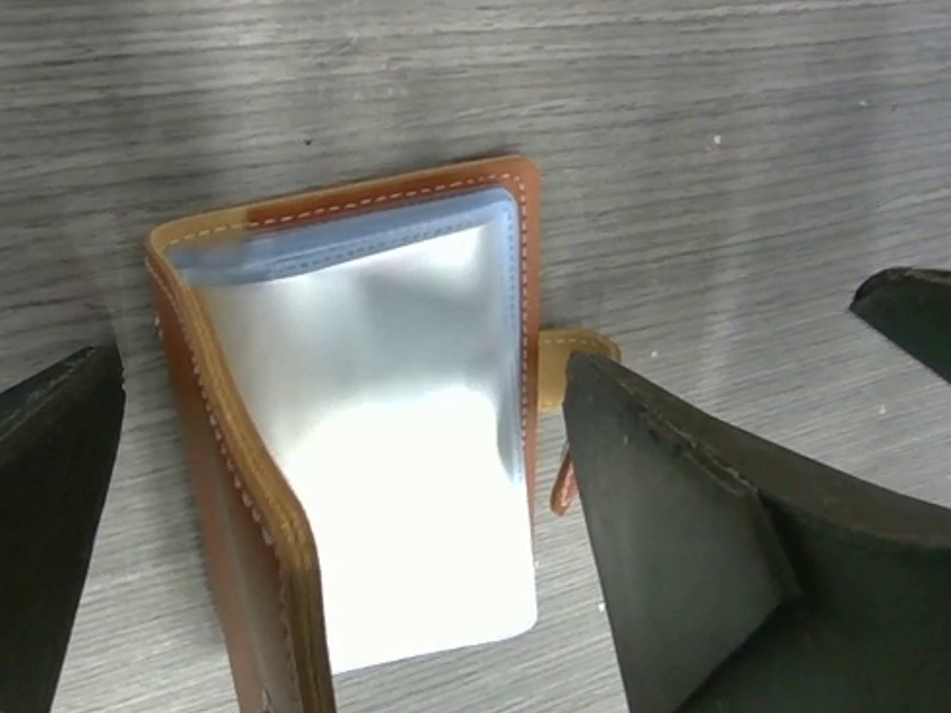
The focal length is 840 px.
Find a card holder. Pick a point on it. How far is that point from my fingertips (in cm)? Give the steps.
Where the fingertips would meet: at (336, 365), depth ≈ 14.9 cm
Card holder: at (363, 367), depth ≈ 14.7 cm
Forward = object depth - fingertip depth = 14.7 - 14.9 = -0.2 cm
Right of the fingertips ≈ 0.5 cm
Down from the fingertips ≈ 0.0 cm
Distance = √(forward² + right² + down²) = √((-0.2)² + 0.5² + 0.0²) = 0.5 cm
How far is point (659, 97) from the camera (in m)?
0.176
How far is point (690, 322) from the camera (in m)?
0.204
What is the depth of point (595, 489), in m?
0.125
